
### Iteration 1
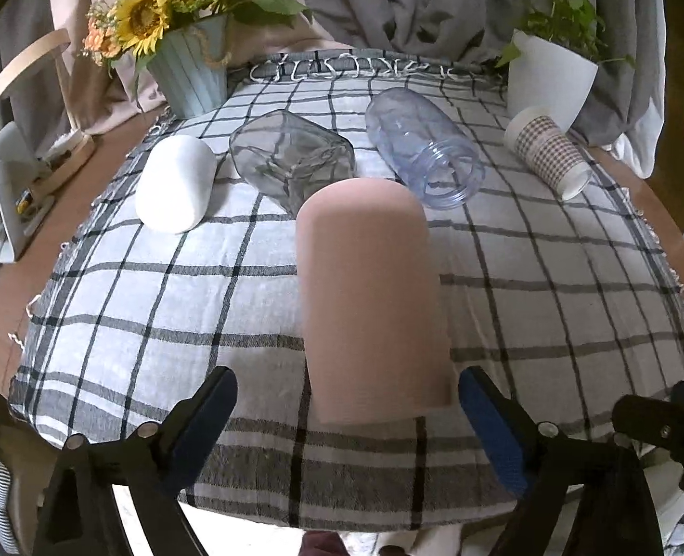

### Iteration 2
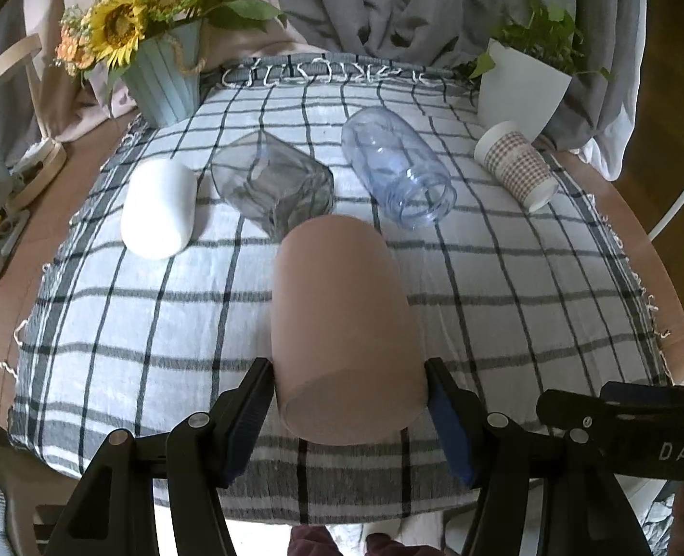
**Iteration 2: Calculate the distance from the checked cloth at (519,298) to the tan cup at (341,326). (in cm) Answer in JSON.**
{"answer_cm": 19.0}

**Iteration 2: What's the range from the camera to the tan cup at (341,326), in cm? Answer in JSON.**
{"answer_cm": 10.7}

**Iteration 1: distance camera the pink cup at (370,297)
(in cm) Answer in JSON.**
{"answer_cm": 11.1}

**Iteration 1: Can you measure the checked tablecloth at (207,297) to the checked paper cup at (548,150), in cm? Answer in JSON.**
{"answer_cm": 33.6}

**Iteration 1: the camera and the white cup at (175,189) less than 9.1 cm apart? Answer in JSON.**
{"answer": false}

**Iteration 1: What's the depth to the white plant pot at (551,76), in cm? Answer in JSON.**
{"answer_cm": 25.4}

